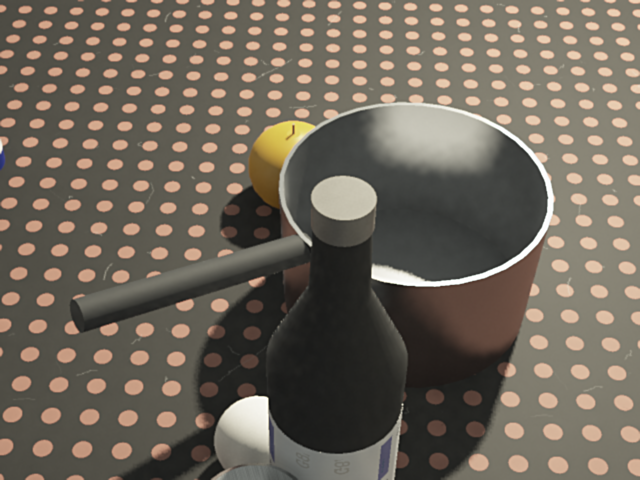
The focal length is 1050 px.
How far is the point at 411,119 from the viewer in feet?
2.780

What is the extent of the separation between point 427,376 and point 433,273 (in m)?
0.115

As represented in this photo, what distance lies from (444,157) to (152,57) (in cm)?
36.5

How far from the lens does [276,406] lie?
0.562 meters

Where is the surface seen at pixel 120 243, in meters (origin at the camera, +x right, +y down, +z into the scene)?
(-0.168, 0.003, 0.884)

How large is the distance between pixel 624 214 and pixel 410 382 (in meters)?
0.277

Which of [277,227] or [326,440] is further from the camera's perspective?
[277,227]

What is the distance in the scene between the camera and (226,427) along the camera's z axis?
69.3cm

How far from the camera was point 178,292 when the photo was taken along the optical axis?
2.209 ft

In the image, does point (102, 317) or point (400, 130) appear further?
point (400, 130)

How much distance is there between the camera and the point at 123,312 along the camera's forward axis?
654mm

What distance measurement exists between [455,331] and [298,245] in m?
0.127

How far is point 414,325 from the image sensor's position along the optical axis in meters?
0.728

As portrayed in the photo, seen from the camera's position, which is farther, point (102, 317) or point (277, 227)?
point (277, 227)

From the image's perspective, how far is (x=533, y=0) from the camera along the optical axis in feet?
3.823

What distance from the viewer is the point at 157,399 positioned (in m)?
0.770

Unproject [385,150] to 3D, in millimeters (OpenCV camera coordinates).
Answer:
(54, -74, 868)
